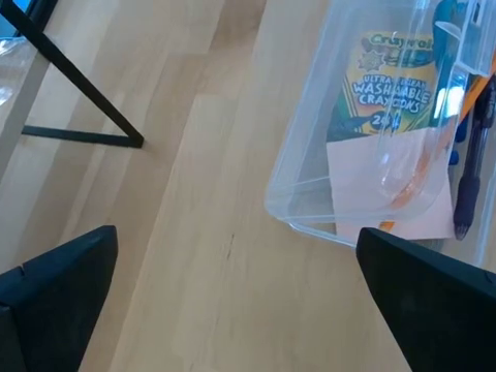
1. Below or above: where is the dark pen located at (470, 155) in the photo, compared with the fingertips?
above
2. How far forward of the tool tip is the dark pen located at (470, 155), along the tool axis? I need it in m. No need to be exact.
0.14 meters
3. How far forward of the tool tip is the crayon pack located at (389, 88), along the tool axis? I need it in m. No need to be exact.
0.18 meters
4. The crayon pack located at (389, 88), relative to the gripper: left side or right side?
right
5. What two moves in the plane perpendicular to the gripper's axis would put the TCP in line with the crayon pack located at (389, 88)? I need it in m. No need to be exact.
right by 0.14 meters / up by 0.04 meters
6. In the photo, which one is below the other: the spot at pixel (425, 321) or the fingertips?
the spot at pixel (425, 321)
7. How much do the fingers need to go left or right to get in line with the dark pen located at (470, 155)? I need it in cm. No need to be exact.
right by 18 centimeters
